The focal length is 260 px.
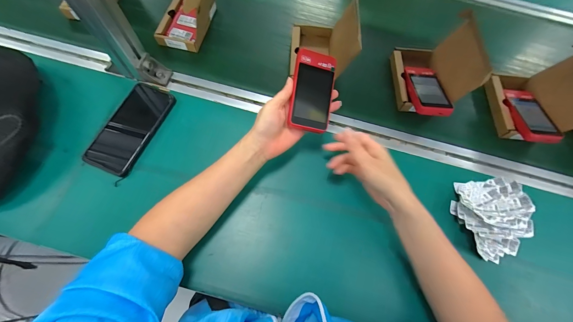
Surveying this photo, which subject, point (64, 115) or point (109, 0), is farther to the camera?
point (64, 115)

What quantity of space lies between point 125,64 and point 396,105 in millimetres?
495

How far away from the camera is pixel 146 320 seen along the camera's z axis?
0.242m

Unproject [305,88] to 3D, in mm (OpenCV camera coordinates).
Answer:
(29, -108, 387)

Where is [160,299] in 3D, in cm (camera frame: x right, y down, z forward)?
(-13.0, 14.2, 26.6)

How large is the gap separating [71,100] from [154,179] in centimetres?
21.6

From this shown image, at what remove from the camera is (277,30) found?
0.651 m

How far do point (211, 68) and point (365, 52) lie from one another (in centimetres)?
35.7

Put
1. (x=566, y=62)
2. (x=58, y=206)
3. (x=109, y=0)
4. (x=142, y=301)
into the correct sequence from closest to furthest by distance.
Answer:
(x=142, y=301) < (x=109, y=0) < (x=58, y=206) < (x=566, y=62)

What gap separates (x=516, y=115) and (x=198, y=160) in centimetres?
58.9

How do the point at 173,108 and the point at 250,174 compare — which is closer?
the point at 250,174

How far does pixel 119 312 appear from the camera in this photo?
0.226 meters

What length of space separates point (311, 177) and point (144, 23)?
0.481 m

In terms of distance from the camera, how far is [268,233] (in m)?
0.431

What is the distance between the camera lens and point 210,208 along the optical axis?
13.56 inches

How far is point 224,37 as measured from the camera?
1.875 ft

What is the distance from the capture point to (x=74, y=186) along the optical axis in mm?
408

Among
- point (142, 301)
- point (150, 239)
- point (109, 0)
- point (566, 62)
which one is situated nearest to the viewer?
point (142, 301)

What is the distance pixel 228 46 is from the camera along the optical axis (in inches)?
22.36

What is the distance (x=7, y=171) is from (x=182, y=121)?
24.9 cm

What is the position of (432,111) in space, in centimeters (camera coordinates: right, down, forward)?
(25.4, -8.7, 45.2)

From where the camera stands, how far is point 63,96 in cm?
45.5

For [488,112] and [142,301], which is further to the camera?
[488,112]
